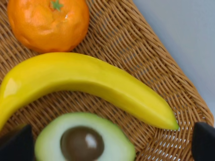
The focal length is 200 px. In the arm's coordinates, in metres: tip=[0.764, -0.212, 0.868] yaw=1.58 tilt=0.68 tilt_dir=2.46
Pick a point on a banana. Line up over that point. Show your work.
Banana: pixel (84, 80)
Where the gripper would land: (78, 125)
Gap right in the picture ≈ 0.004 m
Gap up in the picture ≈ 0.039 m
Picture right, in the arm's axes = (cos(yaw), sin(yaw)) = (cos(1.58), sin(1.58)) = (-0.009, 1.000)
Picture up, in the arm's axes = (-sin(yaw), cos(yaw)) = (-1.000, -0.009)
Move = gap right × picture right + gap up × picture up = 0.004 × (-0.009, 1.000) + 0.039 × (-1.000, -0.009) = (-0.039, 0.004) m
New position = tip + move = (0.764, -0.212) + (-0.039, 0.004) = (0.725, -0.208) m
Length of the move = √((-0.039)² + 0.004²) = 0.039 m
Lined up already (within 0.02 m)? 0.039 ≥ 0.02, so no
